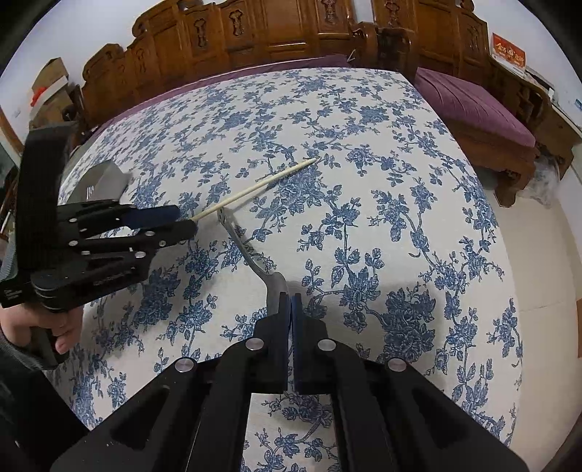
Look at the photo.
Input: Point to the floral tabletop.
Output: x=400, y=203
Input: Need depth of the point at x=365, y=91 from the camera.
Output: 34.4 cm
Input: Which has the larger distance to the camera, the point at x=346, y=367 or the point at x=271, y=296?
Output: The point at x=271, y=296
